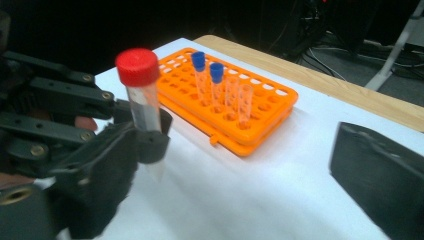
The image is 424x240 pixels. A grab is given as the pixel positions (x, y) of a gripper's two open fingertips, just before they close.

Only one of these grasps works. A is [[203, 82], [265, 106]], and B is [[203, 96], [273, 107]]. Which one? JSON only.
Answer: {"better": "B", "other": "blocked"}

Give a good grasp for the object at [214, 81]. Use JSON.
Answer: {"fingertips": [[209, 101], [243, 83]]}

